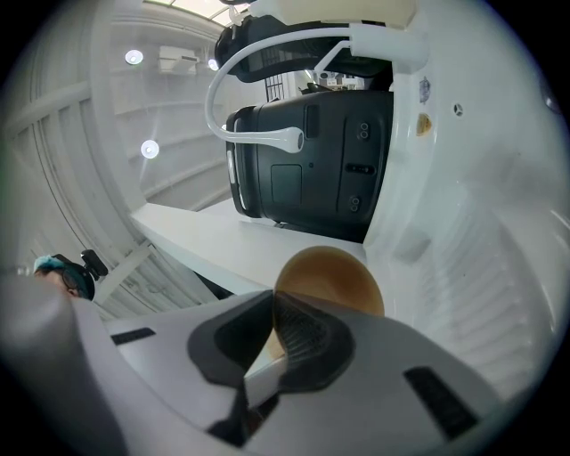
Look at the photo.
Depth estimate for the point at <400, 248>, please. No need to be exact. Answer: The point at <400, 248> is at a depth of 8 inches.
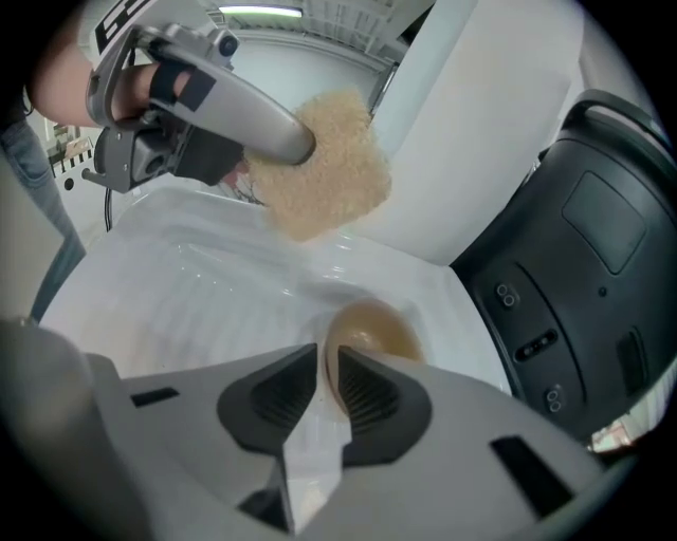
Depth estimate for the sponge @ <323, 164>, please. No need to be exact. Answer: The sponge @ <323, 164> is at a depth of 3 inches.
